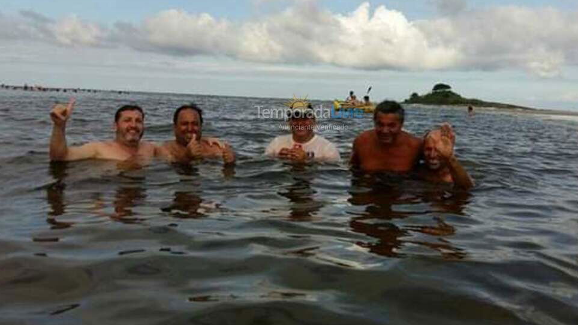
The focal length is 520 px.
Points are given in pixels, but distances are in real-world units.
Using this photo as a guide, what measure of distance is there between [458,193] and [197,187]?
11.6 ft

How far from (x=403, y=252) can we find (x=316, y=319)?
1.53 m

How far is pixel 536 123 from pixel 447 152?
3224cm

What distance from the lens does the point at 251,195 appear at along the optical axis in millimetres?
6537

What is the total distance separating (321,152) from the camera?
30.5 feet

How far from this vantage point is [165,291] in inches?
132

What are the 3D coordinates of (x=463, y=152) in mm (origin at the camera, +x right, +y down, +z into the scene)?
(4566, -273, 13520)

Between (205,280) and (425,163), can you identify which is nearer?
(205,280)

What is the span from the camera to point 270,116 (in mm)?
31028

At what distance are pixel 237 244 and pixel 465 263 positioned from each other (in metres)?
1.82

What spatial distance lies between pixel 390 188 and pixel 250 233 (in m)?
3.10

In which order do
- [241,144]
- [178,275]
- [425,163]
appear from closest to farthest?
[178,275] < [425,163] < [241,144]

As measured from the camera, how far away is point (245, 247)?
169 inches

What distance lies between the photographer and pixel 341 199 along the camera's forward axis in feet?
21.2

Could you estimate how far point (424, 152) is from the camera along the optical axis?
8.19 m

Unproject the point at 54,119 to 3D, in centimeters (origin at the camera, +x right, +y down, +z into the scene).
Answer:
(-302, -56, 688)

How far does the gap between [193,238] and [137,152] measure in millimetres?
4478

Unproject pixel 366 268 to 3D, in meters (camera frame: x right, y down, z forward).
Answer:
(0.56, 0.77, 3.82)

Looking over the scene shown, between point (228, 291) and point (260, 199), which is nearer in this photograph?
point (228, 291)

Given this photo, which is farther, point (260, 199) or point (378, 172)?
point (378, 172)

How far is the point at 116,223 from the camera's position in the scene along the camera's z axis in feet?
16.1

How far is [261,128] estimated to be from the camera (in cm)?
1940

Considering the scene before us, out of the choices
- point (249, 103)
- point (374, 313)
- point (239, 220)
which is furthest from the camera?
point (249, 103)
